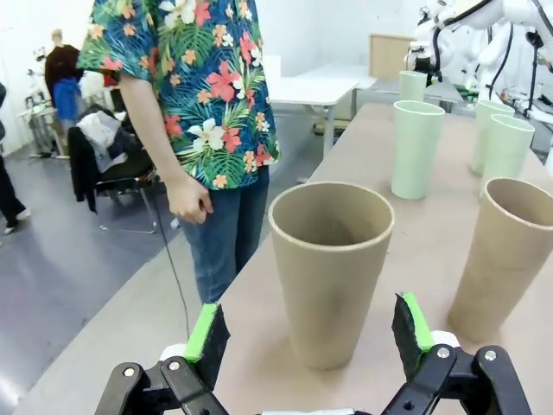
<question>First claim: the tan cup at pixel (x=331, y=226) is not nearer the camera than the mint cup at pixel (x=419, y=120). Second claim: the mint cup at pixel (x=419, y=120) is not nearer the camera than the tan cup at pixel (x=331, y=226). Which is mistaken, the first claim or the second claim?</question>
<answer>The first claim</answer>
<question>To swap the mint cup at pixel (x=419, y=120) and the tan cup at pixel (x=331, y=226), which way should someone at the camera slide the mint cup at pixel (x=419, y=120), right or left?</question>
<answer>Left</answer>
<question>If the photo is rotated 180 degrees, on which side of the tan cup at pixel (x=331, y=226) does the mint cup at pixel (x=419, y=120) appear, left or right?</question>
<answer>Left</answer>
